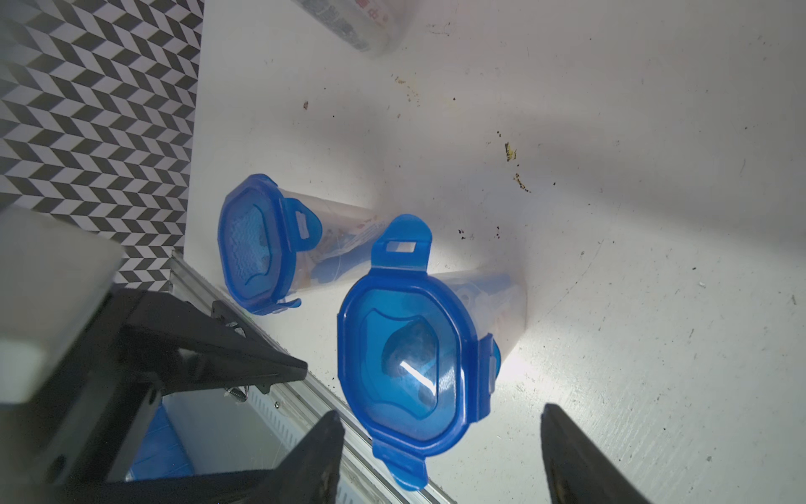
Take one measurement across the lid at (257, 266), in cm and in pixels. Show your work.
Real size ≈ 8.1 cm
Opposite edges: (245, 308), (280, 192)
Apparent size = √((280 - 245)² + (308 - 192)²) = 121 px
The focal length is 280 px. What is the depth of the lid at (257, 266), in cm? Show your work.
Distance = focal length × real size / apparent size = 280 × 8.1 / 121 = 18.7 cm
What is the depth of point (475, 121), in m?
0.258
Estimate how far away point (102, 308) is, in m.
0.126
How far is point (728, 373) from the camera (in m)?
0.181
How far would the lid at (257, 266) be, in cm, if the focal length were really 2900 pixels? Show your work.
Distance = focal length × real size / apparent size = 2900 × 8.1 / 121 = 194.1 cm
